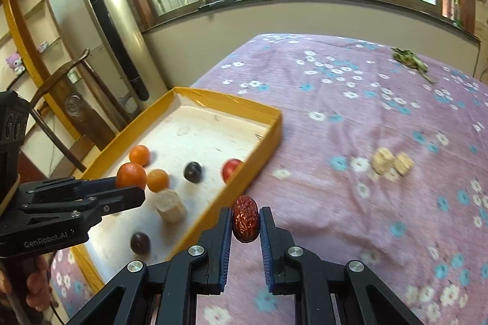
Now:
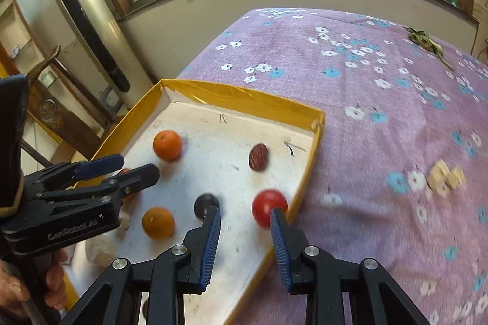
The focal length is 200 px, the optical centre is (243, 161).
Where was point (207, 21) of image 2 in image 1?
[224, 41]
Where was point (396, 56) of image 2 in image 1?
[372, 73]
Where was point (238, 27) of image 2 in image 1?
[243, 50]
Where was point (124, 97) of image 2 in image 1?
[142, 105]
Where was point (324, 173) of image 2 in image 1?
[281, 155]
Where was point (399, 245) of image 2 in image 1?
[338, 212]
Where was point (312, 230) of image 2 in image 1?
[263, 193]
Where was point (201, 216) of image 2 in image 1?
[187, 175]
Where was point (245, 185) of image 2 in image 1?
[222, 160]
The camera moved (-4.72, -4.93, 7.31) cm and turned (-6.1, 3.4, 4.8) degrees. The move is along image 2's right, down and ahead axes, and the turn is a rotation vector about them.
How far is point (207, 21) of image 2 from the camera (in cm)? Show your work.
In image 1: (224, 41)
Lens distortion: too large to triangulate
Depth by eye ~ 115.3 cm
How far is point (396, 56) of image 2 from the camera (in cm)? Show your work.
In image 1: (372, 73)
Lens distortion: too large to triangulate
Depth by eye ~ 25.6 cm
